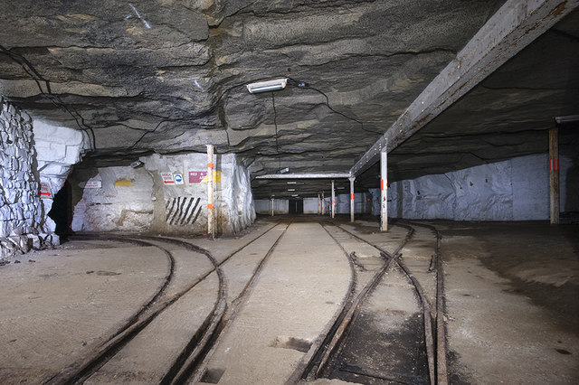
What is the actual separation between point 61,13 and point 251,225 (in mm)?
13431

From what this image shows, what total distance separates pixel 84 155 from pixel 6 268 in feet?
18.1

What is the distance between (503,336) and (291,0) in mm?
4497

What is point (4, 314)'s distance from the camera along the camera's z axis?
320 centimetres

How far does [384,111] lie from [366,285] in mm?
5331

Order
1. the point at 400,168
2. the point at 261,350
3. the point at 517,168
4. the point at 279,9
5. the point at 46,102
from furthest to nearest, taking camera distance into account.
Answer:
the point at 400,168 → the point at 517,168 → the point at 46,102 → the point at 279,9 → the point at 261,350

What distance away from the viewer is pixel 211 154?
10250mm

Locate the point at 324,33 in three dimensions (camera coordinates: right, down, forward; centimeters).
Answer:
(55, -251, 465)

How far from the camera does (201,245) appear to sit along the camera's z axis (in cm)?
866

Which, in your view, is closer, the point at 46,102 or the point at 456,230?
the point at 46,102

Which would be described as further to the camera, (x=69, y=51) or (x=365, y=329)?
(x=69, y=51)

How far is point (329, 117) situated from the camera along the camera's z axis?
8453 mm

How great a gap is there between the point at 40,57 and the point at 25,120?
3.76 meters

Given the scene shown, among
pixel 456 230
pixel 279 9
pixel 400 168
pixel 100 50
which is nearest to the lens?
pixel 279 9

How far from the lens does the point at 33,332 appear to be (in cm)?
275

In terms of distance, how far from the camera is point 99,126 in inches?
340

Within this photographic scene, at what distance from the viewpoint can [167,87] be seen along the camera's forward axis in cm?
625

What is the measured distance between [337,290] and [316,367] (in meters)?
1.88

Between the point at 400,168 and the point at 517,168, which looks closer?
the point at 517,168

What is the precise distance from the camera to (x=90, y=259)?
6.43 meters

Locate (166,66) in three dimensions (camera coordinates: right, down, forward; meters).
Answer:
(-2.28, -2.33, 5.42)

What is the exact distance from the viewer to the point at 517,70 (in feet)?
18.6

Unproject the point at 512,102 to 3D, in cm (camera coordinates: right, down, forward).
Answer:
(562, -227, 741)
